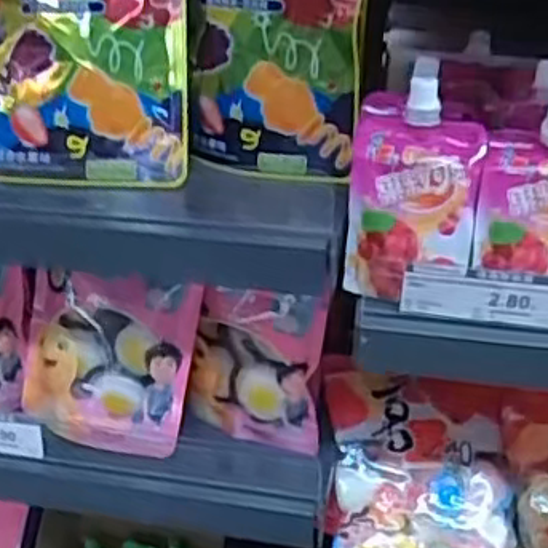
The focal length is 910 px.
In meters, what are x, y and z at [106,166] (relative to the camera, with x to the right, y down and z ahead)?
(-0.122, -0.078, 0.656)

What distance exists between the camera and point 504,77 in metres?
0.702

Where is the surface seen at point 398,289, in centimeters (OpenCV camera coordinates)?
(8.1, 1.1, 60.5)

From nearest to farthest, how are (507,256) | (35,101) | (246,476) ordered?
(507,256)
(35,101)
(246,476)

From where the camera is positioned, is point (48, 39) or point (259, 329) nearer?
point (48, 39)

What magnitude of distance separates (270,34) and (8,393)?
0.381 m

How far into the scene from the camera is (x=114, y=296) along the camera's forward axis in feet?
2.365

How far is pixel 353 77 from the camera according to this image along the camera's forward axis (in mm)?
629

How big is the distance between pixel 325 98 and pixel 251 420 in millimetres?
273

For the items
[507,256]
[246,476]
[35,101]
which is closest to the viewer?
[507,256]

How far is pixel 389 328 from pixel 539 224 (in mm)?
113

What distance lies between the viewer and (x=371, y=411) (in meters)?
0.777

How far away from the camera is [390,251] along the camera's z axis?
0.597 metres

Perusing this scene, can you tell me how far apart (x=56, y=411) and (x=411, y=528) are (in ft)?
1.019

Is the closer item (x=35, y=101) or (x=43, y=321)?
(x=35, y=101)

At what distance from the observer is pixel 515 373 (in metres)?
0.602

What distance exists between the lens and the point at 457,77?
69.0 cm

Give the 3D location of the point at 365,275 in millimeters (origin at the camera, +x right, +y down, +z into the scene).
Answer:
(61, 1, 620)

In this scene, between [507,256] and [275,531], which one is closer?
[507,256]

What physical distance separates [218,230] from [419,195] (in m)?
0.131

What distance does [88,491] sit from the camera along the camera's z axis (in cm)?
72.8

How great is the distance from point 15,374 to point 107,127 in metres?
0.257

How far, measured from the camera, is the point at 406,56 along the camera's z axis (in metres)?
0.745
